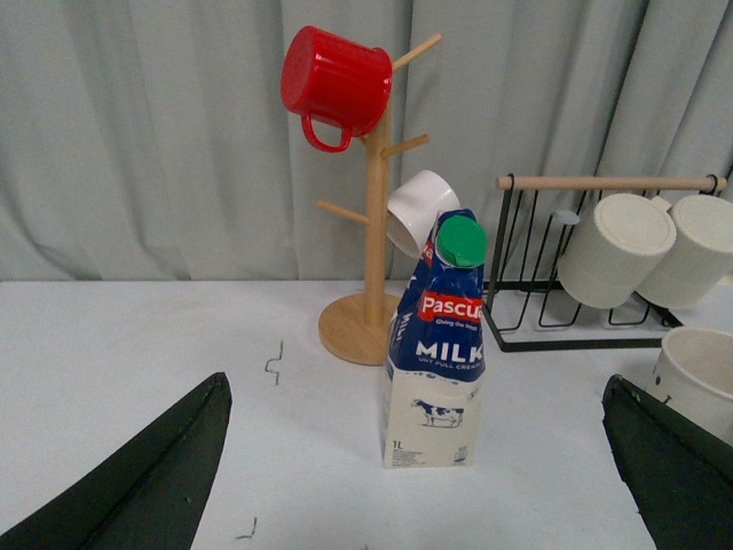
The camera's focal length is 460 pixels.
Whether the cup at [337, 79] is to the gripper's right. Write 1 for yes and 0 for no. 0
Is moving up or moving down in the wrist cam view what aims the gripper at the cup at [337, 79]? Up.
How close are the fingertips to the small white mug at [426, 195], distance-wise? About 38.1 cm.
How much approach distance remains between the fingertips and the cup at [337, 79]? About 29.5 cm.
